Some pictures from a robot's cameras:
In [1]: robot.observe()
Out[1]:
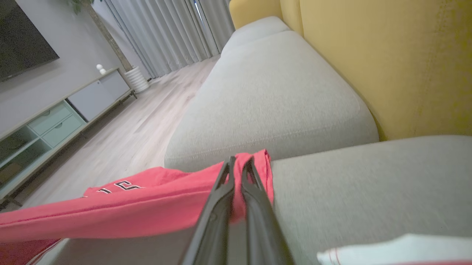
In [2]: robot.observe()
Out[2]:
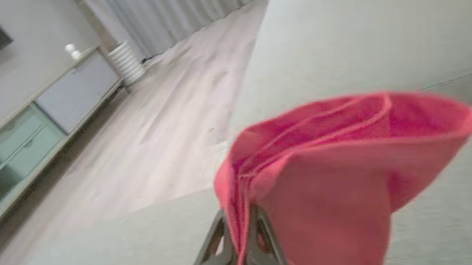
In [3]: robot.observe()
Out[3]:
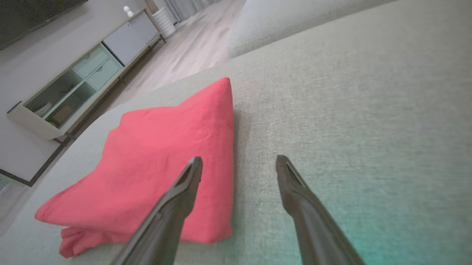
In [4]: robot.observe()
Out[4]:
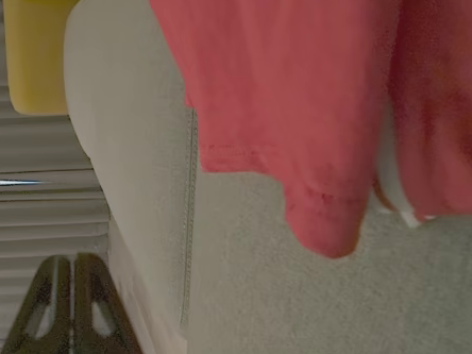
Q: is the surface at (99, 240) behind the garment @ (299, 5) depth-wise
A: Yes
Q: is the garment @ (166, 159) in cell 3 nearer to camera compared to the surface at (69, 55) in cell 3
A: Yes
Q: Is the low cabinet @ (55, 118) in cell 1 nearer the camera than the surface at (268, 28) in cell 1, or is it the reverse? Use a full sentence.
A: Between the low cabinet @ (55, 118) in cell 1 and the surface at (268, 28) in cell 1, the one closer to the camera is the surface at (268, 28) in cell 1.
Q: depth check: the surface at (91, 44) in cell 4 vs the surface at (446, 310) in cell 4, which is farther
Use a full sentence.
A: Looking at the surface at (91, 44) in cell 4 and the surface at (446, 310) in cell 4, the one further back is the surface at (91, 44) in cell 4.
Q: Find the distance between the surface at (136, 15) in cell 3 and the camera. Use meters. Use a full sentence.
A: The photo places the surface at (136, 15) in cell 3 at a depth of 2.23 m.
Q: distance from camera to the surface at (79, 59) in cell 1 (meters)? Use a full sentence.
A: Along the camera's viewing axis, the surface at (79, 59) in cell 1 is 2.31 m out.
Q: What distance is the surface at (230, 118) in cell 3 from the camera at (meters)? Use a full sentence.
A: The surface at (230, 118) in cell 3 sits 0.16 m from the camera.
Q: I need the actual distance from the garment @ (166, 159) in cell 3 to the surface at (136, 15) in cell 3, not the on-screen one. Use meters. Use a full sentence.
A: Taking depth into account, the garment @ (166, 159) in cell 3 and the surface at (136, 15) in cell 3 are 2.94 m apart.
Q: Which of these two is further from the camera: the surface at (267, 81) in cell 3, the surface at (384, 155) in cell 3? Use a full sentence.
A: Comparing the surface at (267, 81) in cell 3 with the surface at (384, 155) in cell 3, the object at greater depth is the surface at (267, 81) in cell 3.
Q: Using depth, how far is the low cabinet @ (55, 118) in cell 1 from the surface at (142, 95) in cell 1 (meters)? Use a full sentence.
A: The estimated distance from the surface at (142, 95) in cell 1 to the low cabinet @ (55, 118) in cell 1 is 1.23 m.
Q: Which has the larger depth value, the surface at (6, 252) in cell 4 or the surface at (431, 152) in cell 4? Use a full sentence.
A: Of the surface at (6, 252) in cell 4 and the surface at (431, 152) in cell 4, the one sitting further away is the surface at (6, 252) in cell 4.
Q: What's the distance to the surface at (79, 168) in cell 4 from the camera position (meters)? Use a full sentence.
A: The surface at (79, 168) in cell 4 has a depth from the camera of 3.61 m.
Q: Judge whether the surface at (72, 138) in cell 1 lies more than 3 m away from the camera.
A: No
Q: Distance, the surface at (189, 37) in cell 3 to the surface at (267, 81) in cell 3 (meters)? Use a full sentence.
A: Going straight from the surface at (189, 37) in cell 3 to the surface at (267, 81) in cell 3 covers 2.44 m.
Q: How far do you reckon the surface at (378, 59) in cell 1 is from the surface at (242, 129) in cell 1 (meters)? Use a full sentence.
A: As the crow flies, the surface at (378, 59) in cell 1 to the surface at (242, 129) in cell 1 is 0.31 m.
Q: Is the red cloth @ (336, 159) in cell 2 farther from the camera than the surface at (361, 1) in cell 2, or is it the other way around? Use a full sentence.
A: Of the pair the red cloth @ (336, 159) in cell 2 and the surface at (361, 1) in cell 2, the one farther out is the surface at (361, 1) in cell 2.
